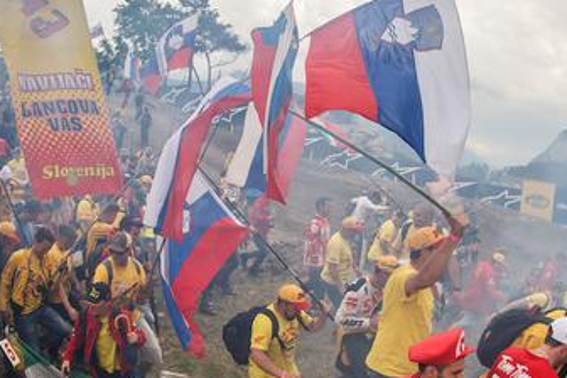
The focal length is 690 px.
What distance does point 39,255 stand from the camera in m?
8.26

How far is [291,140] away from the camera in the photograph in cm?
810

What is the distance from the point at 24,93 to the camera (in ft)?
25.1

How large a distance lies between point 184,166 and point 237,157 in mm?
900

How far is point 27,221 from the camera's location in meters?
11.7

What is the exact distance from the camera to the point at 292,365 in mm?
7272

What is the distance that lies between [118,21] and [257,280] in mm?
35503

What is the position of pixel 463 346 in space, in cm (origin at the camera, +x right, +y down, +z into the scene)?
(107, 94, 395)

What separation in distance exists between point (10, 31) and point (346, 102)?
12.1ft

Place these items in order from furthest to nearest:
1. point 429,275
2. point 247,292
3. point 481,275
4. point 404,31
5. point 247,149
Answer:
point 247,292 > point 481,275 > point 247,149 > point 404,31 > point 429,275

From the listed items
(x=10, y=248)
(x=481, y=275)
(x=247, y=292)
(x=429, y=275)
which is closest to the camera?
(x=429, y=275)

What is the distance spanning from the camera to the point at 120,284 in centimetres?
771

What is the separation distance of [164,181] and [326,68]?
6.46 ft

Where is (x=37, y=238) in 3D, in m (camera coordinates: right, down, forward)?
(-2.83, 0.59, 8.17)

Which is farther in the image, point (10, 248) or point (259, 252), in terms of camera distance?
point (259, 252)

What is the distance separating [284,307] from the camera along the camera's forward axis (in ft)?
22.8

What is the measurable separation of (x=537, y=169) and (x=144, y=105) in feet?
101

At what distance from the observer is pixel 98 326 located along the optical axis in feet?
23.8

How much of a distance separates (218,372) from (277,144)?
4318 mm

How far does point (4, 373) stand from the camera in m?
8.68

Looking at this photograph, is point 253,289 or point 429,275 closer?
point 429,275

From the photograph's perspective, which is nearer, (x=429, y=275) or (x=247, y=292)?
(x=429, y=275)

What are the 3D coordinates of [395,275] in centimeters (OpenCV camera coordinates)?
(101, 78, 607)
